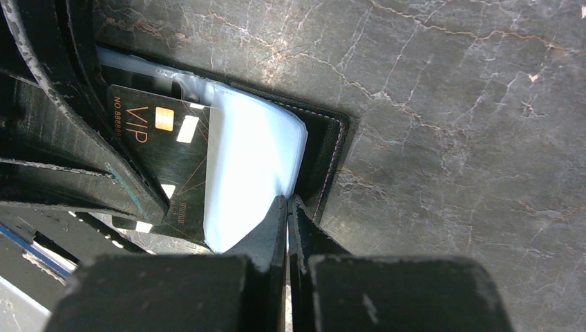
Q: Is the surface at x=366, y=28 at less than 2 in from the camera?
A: no
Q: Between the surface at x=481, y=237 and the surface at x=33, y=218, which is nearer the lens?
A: the surface at x=481, y=237
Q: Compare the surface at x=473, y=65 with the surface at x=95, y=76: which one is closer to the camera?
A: the surface at x=473, y=65
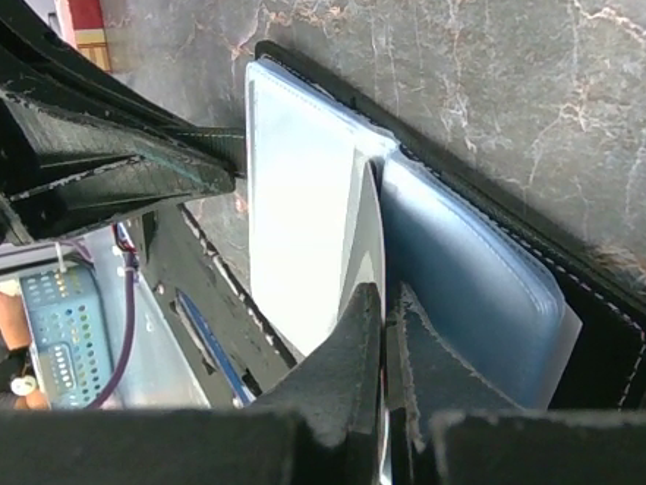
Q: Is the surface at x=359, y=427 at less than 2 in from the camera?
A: no
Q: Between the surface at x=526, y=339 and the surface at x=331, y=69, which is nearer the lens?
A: the surface at x=526, y=339
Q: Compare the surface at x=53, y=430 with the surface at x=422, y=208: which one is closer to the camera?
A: the surface at x=53, y=430
